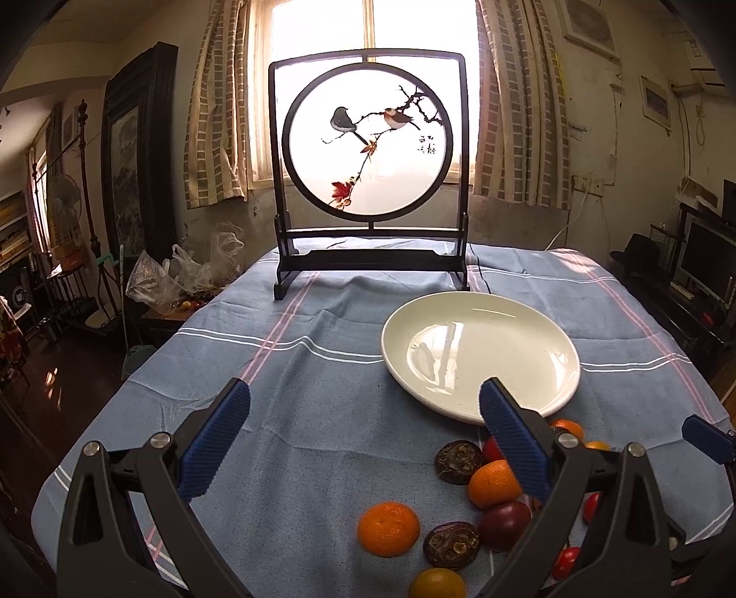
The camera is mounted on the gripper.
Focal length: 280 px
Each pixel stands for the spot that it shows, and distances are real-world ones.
The straight-line distance between the spot at pixel (483, 393) and the spot at pixel (368, 310) is 14.0 inches.
The straight-line distance between the spot at pixel (469, 375) and the spot at pixel (497, 112) is 39.1 inches.
The straight-line distance between the spot at pixel (406, 472) and the spot at pixel (403, 219) is 43.3 inches.
The spot at pixel (368, 310) has a depth from the camera of 18.0 inches.
By my estimate, the spot at pixel (226, 117) is 36.3 inches from the camera.
The distance between the lens and the spot at pixel (497, 112) is 30.8 inches.
